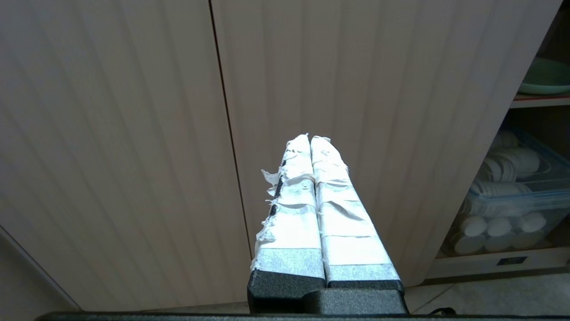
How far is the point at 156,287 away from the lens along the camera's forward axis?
651 millimetres

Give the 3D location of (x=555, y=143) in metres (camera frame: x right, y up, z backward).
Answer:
(0.734, 0.056, -0.776)

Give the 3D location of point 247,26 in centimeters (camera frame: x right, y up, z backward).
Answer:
(-4.3, 15.8, -33.1)

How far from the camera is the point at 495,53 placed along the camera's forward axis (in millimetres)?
377

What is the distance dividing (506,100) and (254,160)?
0.385 m

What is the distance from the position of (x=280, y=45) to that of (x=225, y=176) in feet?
0.719

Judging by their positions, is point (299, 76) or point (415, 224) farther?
point (415, 224)

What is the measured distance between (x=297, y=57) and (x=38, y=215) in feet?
1.652

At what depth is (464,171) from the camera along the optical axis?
0.507m

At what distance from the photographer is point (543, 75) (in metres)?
0.653

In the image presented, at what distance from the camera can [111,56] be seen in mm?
338

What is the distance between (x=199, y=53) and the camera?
343 millimetres

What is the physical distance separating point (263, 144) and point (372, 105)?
165mm

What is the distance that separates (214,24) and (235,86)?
0.076 meters

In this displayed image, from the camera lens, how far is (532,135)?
0.839 m

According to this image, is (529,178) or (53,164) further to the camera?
(529,178)

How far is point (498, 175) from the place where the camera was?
727 mm

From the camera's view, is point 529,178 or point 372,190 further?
point 529,178

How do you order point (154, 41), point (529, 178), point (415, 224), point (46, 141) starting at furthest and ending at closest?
point (529, 178)
point (415, 224)
point (46, 141)
point (154, 41)

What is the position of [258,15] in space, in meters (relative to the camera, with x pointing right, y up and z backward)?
(-0.030, 0.168, -0.326)

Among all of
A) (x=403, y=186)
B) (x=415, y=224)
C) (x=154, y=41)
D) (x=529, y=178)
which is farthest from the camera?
(x=529, y=178)

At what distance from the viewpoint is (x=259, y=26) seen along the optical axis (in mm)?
332

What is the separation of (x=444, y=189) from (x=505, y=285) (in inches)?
20.03
